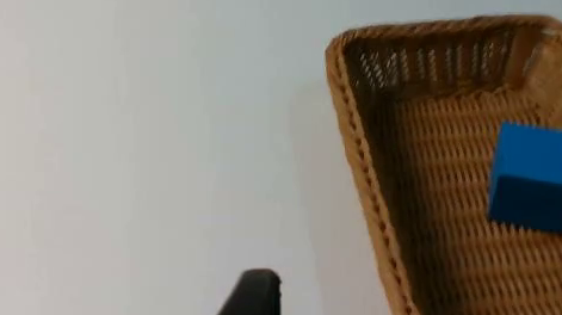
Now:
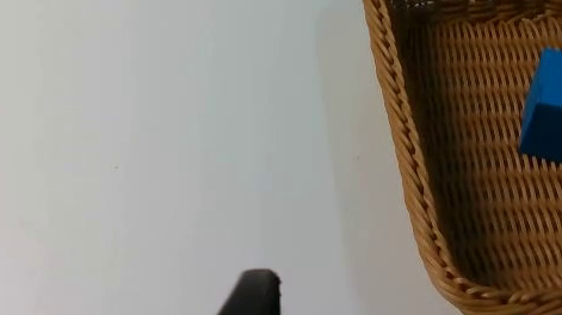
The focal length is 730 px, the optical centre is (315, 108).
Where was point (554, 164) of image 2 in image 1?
[522, 229]
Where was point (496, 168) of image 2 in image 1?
[467, 237]
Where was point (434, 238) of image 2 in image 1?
[409, 310]
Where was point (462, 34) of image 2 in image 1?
[426, 109]
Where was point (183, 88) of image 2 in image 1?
[160, 177]
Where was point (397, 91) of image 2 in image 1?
[366, 169]
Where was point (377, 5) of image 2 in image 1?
[343, 88]
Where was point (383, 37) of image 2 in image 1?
[350, 119]
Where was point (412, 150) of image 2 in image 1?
[382, 226]
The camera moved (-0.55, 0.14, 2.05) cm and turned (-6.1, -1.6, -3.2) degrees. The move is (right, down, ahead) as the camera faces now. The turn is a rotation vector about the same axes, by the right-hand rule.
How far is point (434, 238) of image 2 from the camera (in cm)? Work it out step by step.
Same point in image 1: (409, 310)
Lens distortion: small
With the camera's turn undone = (409, 310) rotated by (6.1, 1.6, 3.2) degrees = (418, 234)
Disparity in x = 418 - 434 = -16 px
Pixels from centre = 418 - 315 = 103 px
Depth = (focal length * move right - pixels from centre * move ahead) / disparity = (730 * (-0.55) - 103 * 2.05) / (-16) = (-401.5 - 211.15) / (-16) = -612.65 / (-16) = 38.3 cm
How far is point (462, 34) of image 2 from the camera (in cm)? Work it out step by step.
Same point in image 1: (426, 109)
Lens distortion: small
With the camera's turn undone = (426, 109) rotated by (6.1, 1.6, 3.2) degrees = (450, 38)
Disparity in x = 450 - 462 = -12 px
Pixels from centre = 450 - 315 = 135 px
Depth = (focal length * move right - pixels from centre * move ahead) / disparity = (730 * (-0.55) - 135 * 2.05) / (-12) = (-401.5 - 276.75) / (-12) = -678.25 / (-12) = 56.5 cm
